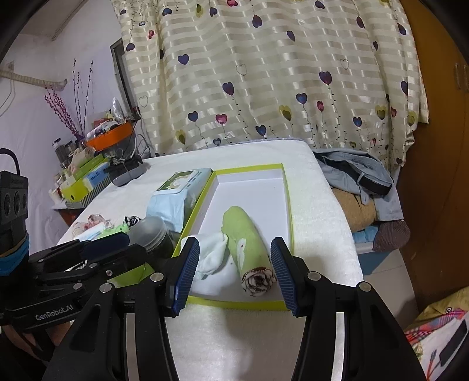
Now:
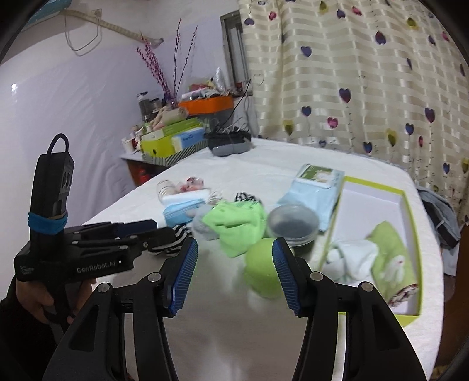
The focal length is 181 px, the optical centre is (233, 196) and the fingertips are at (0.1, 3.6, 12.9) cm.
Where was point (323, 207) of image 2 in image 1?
[176, 212]
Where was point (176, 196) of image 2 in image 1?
[82, 234]
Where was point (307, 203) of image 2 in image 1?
[164, 212]
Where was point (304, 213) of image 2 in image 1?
[150, 223]
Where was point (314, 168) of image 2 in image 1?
[177, 175]
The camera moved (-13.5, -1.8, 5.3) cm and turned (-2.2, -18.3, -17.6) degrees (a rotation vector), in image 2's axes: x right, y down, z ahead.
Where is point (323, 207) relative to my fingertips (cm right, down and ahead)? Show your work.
Match in image 1: (176, 212)
Lens distortion: too large to triangulate
Estimated depth ≈ 24.4 cm
Right of the camera ≈ 13.4 cm
Down from the camera ≈ 1.7 cm
Offset = (right, down, depth) - fingertips = (13.4, 1.7, 24.4) - (0.1, 3.6, 12.9) = (13.3, -1.9, 11.5) cm
Between the fingers? no
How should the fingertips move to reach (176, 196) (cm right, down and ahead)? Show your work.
Match in image 1: (82, 234)
Lens distortion: too large to triangulate
Estimated depth ≈ 35.2 cm
Right of the camera ≈ -11.5 cm
Down from the camera ≈ -0.1 cm
Offset = (right, down, depth) - fingertips = (-11.5, -0.1, 35.2) - (0.1, 3.6, 12.9) = (-11.6, -3.7, 22.3) cm
Between the fingers? no
